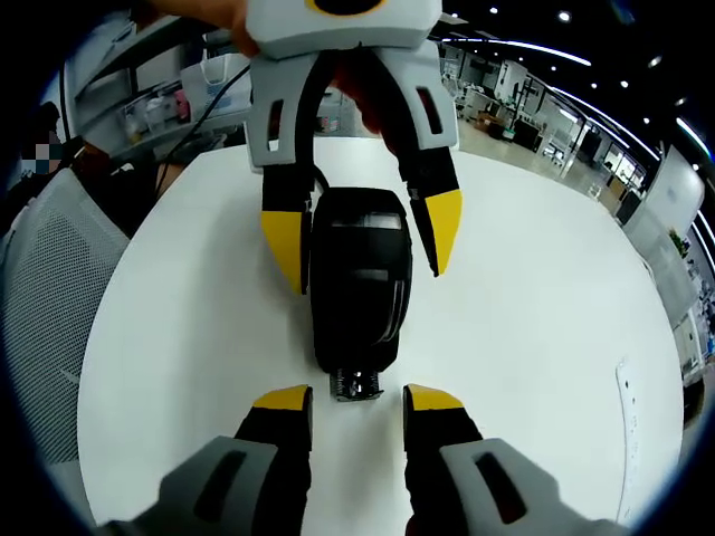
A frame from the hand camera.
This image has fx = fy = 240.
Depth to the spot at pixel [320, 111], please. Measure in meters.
0.669 meters
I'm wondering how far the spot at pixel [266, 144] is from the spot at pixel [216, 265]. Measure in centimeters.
12.9 centimeters
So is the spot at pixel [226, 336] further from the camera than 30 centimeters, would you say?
Nope
